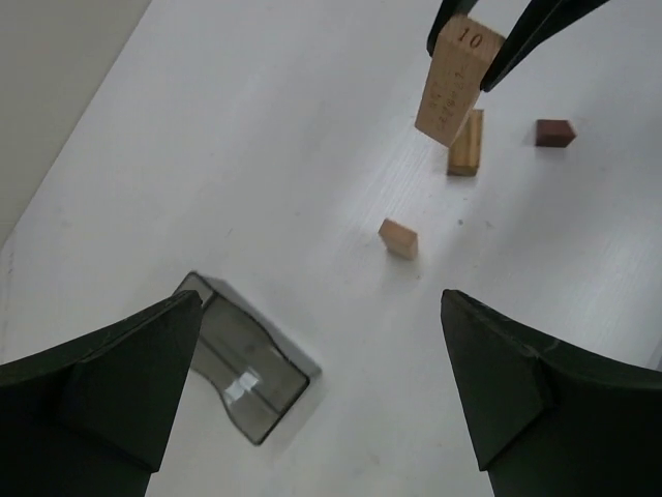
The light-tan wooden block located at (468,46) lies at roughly 6.4 in from the camera.
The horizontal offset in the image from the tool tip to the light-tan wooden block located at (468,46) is 2.4 in to the right.
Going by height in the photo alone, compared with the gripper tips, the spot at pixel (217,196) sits higher.
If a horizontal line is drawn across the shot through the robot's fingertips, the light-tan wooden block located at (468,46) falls above it.
